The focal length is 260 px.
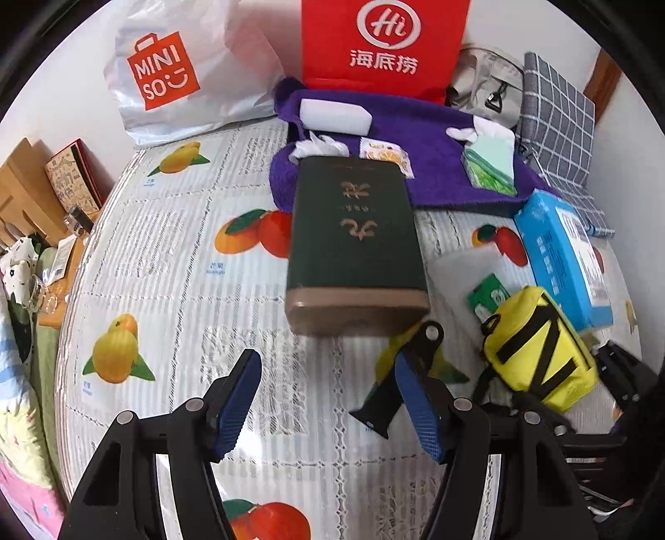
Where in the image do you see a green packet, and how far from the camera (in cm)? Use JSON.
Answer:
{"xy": [491, 166], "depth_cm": 23.6}

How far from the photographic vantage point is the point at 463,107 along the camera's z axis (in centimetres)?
31.9

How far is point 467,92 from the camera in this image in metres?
0.287

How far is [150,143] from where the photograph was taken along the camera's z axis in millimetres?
267

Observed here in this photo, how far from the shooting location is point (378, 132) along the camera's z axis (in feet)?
0.944

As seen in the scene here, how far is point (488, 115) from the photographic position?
0.294 meters

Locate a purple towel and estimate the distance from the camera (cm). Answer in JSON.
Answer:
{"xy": [420, 137], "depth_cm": 29.4}

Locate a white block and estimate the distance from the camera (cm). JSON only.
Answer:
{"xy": [337, 114], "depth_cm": 24.9}

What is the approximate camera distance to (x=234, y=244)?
0.210 meters

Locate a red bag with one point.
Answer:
[385, 46]

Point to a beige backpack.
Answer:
(486, 79)

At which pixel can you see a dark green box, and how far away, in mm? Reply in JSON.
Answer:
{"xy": [353, 245], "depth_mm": 139}

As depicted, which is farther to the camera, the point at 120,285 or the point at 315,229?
the point at 120,285

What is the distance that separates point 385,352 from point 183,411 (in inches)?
5.63

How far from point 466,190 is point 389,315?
165mm

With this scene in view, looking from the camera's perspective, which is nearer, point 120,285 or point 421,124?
point 120,285

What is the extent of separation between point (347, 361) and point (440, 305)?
3.54 inches

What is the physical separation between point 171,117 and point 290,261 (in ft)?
0.967

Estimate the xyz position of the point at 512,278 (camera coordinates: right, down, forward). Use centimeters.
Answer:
(19.0, -1.1, 21.3)

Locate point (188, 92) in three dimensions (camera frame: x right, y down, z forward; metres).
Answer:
(-0.163, -0.229, 0.197)

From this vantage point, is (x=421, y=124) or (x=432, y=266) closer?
(x=432, y=266)

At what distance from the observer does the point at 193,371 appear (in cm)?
16.3

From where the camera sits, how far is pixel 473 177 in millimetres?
248
